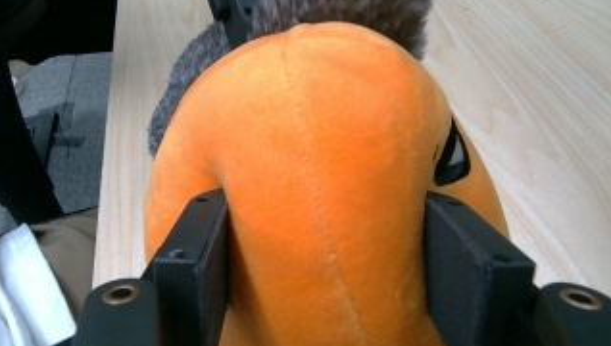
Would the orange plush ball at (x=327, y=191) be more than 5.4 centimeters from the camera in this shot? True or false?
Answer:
True.
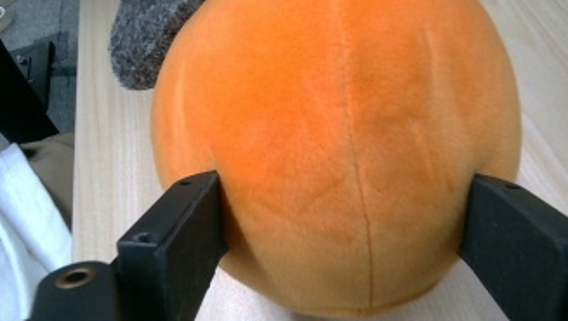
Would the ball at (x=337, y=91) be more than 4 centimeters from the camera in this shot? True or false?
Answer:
True.
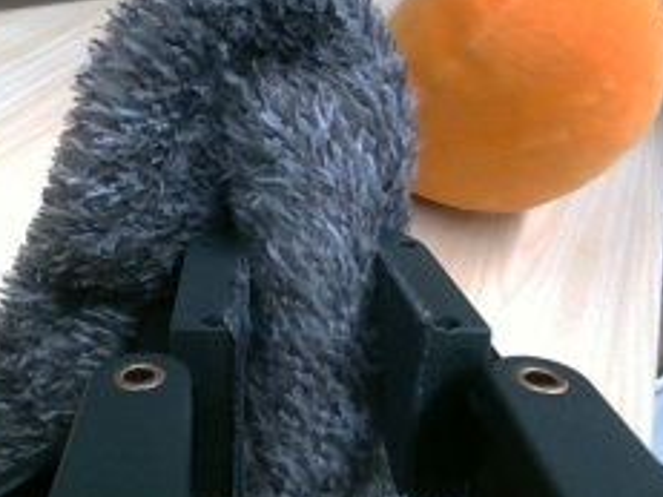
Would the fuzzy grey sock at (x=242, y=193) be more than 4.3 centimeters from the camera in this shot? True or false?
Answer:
True.
